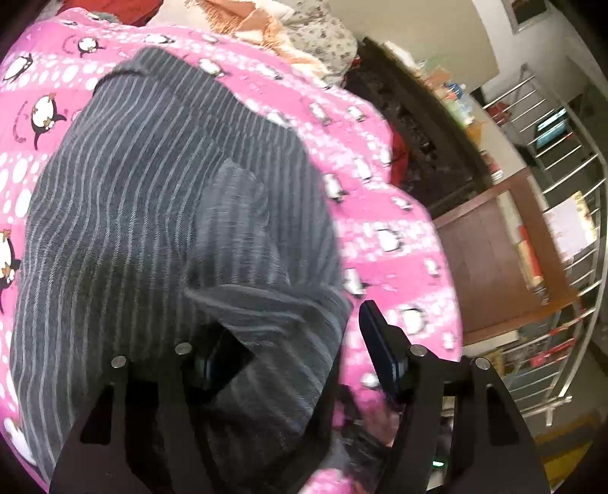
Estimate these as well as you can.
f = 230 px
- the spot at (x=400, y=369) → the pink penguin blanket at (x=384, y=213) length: 35.8 cm
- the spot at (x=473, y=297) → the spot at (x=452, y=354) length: 22.9 cm
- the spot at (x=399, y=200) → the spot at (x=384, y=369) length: 42.9 cm
